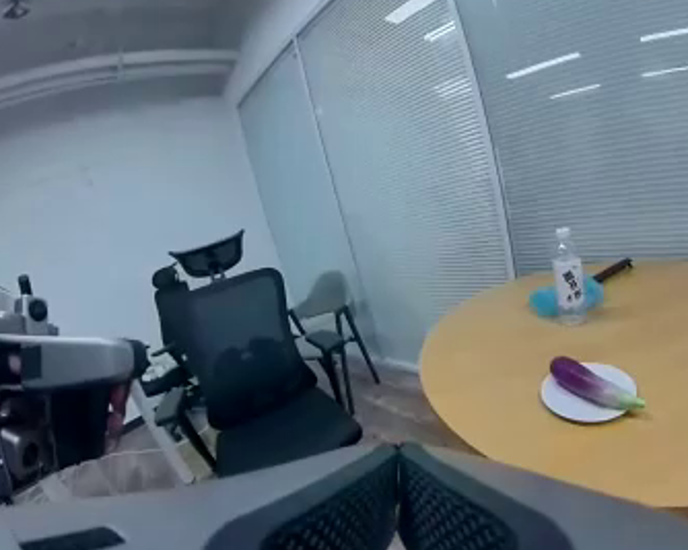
What depth would a depth sensor at the camera report for pixel 169,163? Answer: 101.5 in from the camera.
How long would a straight line from the purple eggplant near 581,380 to pixel 493,116 be? Answer: About 43.9 in.
How far is the purple eggplant near 581,380 from where the picture was taken? Answer: It's 14.5 in away.
pixel 544,293 vs pixel 493,116, which is further away Answer: Pixel 493,116 is the more distant one.
What is the depth value of pixel 266,415? Answer: About 48.9 in.
Tell me how far into the scene pixel 190,64 sits, measured from the camera. Answer: Close to 93.8 in.
What's the distance to pixel 427,285 from the camera position? Answer: Pixel 427,285 sits about 66.2 in away.
Depth estimate for pixel 608,233, please. Answer: It's roughly 34.6 in from the lens.
